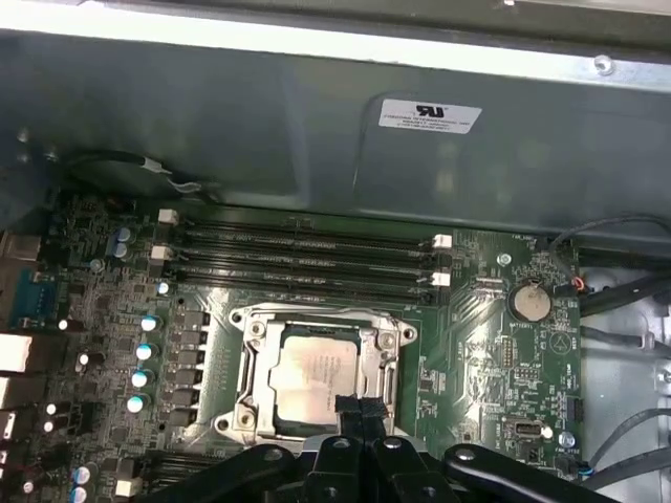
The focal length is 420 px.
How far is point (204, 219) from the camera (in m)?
0.238
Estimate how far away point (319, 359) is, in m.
0.218
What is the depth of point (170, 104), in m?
0.139
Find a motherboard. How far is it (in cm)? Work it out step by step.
Location: (206, 329)
Opposite edges: (22, 347), (579, 347)
Size in pixels = 579 - 22 = 557 px
Real size ≈ 28.9 cm
Distance = focal length * real size / size in pixels = 420 * 28.9 / 557 = 21.8 cm
